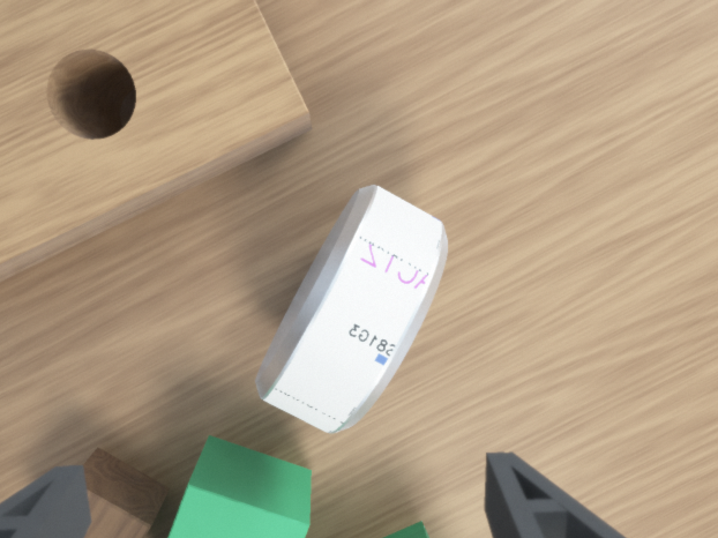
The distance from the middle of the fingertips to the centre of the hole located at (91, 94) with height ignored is 95 mm.
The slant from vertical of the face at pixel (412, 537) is 0 deg.
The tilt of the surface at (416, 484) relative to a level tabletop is 0 deg.
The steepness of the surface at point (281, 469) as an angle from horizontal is 90 deg.
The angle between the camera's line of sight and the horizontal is 82 deg.
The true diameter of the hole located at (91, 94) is 26 mm.
